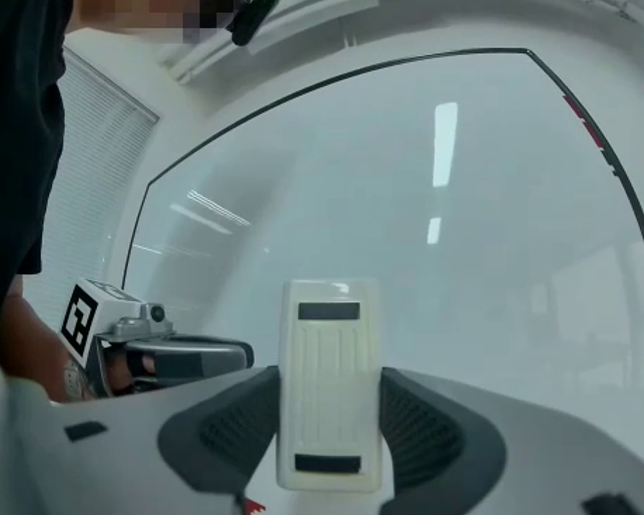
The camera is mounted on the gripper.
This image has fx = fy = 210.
What's the camera's distance to the whiteboard seen at [439, 231], in centimeters? Return JSON. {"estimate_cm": 23.5}
Give the depth of the spot at pixel [217, 110] relative to the camera. [centimeters] Return JSON. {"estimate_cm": 132.1}
Depth ordering question: the white ribbed eraser seen at [329, 386] in front of the spot at pixel [498, 283] relative to the camera? Return JSON. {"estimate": true}
camera to the spot at pixel [288, 365] distance pls
[centimeters] Return JSON. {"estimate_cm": 10.7}
how far away is the spot at pixel [281, 234] from the camera in this shot
[centimeters] Return JSON. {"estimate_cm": 33.0}
Which is further off, the spot at pixel [284, 69] or the spot at pixel [207, 328]? Return JSON. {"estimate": "spot at pixel [284, 69]"}
Give the depth of the spot at pixel [172, 113] relative to the camera. [centimeters] Return JSON. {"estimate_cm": 109.7}
